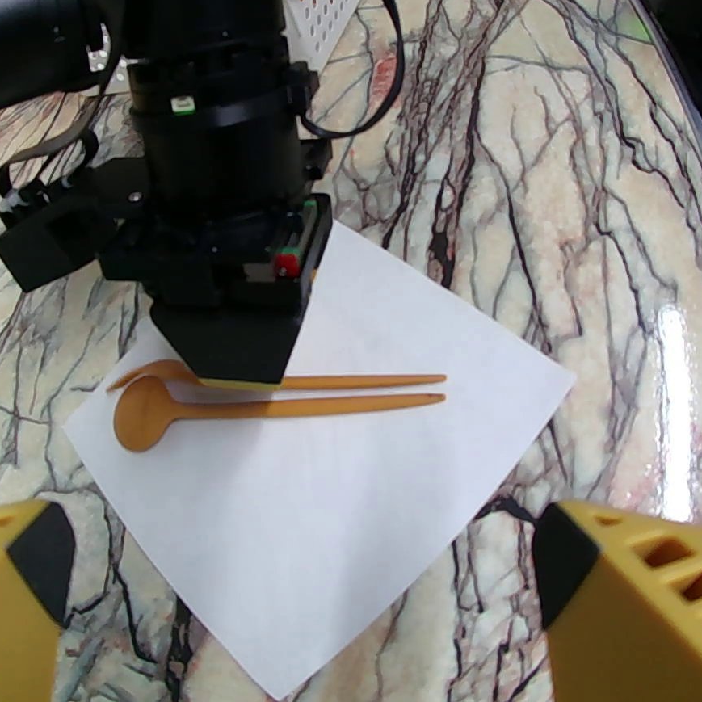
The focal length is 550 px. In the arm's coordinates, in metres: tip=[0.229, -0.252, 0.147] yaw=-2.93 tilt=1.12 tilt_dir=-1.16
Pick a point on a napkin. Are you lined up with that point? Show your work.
Napkin: pixel (288, 528)
Spot straight below the gripper: (403, 559)
Gap right in the picture ≈ -0.050 m
Gap up in the picture ≈ 0.019 m
Picture right, in the arm's axes = (cos(yaw), sin(yaw)) = (cos(-2.93), sin(-2.93)) = (-0.978, -0.210)
Picture up, in the arm's axes = (-sin(yaw), cos(yaw)) = (0.210, -0.978)
Move = gap right × picture right + gap up × picture up = -0.050 × (-0.978, -0.210) + 0.019 × (0.210, -0.978) = (0.053, -0.008) m
Goal = tip + move = (0.229, -0.252) + (0.053, -0.008) = (0.282, -0.260) m
Length of the move = √(0.053² + (-0.008)²) = 0.054 m
Lined up (within 0.02 m)? 0.054 ≥ 0.02, so no
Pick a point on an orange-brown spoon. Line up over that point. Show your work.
Orange-brown spoon: pixel (145, 411)
Spot straight below the gripper: (403, 559)
Gap right in the picture ≈ -0.125 m
Gap up in the picture ≈ 0.081 m
Picture right, in the arm's axes = (cos(yaw), sin(yaw)) = (cos(-2.93), sin(-2.93)) = (-0.978, -0.210)
Picture up, in the arm's axes = (-sin(yaw), cos(yaw)) = (0.210, -0.978)
Move = gap right × picture right + gap up × picture up = -0.125 × (-0.978, -0.210) + 0.081 × (0.210, -0.978) = (0.139, -0.053) m
Goal = tip + move = (0.229, -0.252) + (0.139, -0.053) = (0.368, -0.305) m
Length of the move = √(0.139² + (-0.053)²) = 0.149 m
Lined up before the move (within 0.02 m)? 0.149 ≥ 0.02, so no
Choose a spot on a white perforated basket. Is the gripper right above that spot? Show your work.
White perforated basket: pixel (321, 3)
Spot straight below the gripper: (403, 559)
Gap right in the picture ≈ -0.003 m
Gap up in the picture ≈ 0.354 m
Picture right, in the arm's axes = (cos(yaw), sin(yaw)) = (cos(-2.93), sin(-2.93)) = (-0.978, -0.210)
Picture up, in the arm's axes = (-sin(yaw), cos(yaw)) = (0.210, -0.978)
Move = gap right × picture right + gap up × picture up = -0.003 × (-0.978, -0.210) + 0.354 × (0.210, -0.978) = (0.077, -0.346) m
Goal = tip + move = (0.229, -0.252) + (0.077, -0.346) = (0.306, -0.598) m
Length of the move = √(0.077² + (-0.346)²) = 0.354 m
Lined up (within 0.02 m)? 0.354 ≥ 0.02, so no
